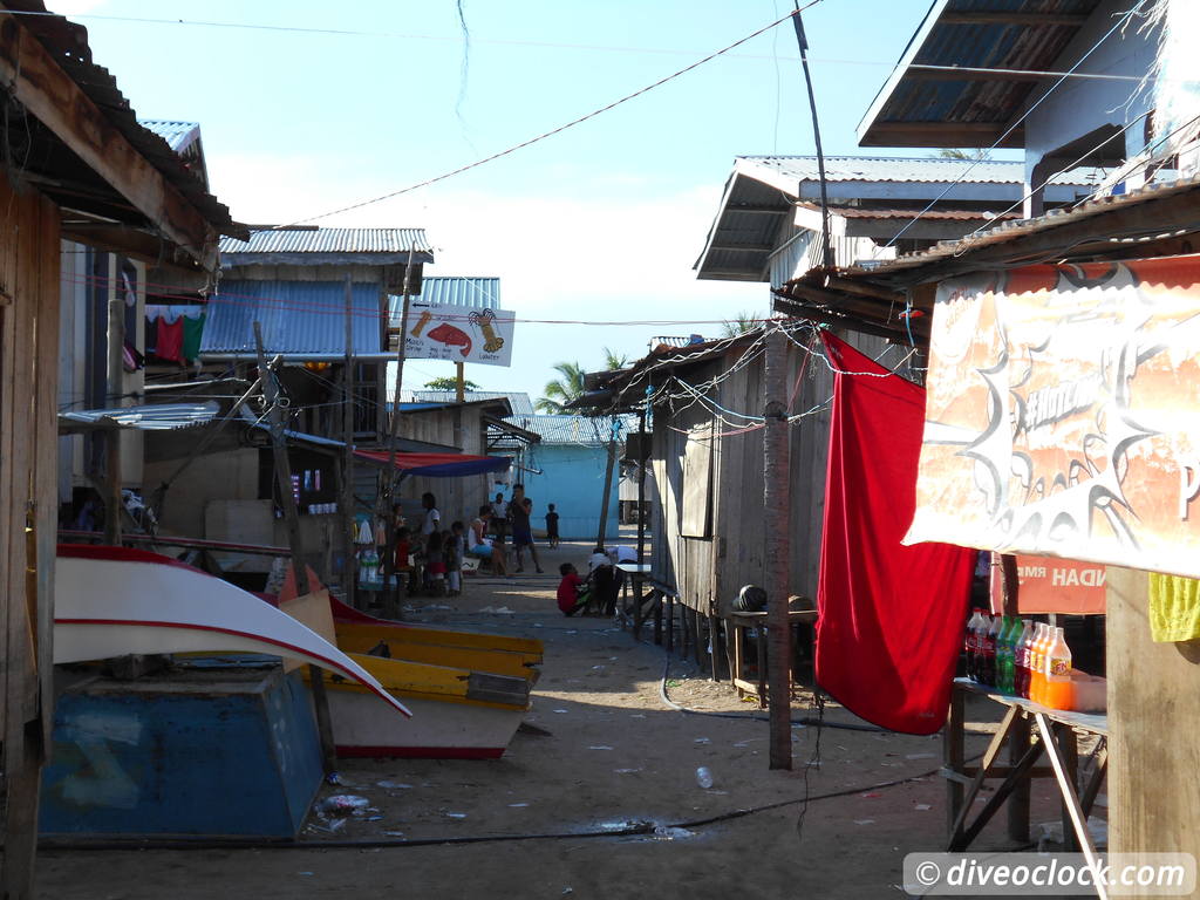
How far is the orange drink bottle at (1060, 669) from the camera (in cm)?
553.1
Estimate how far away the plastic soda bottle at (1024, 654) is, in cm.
580.1
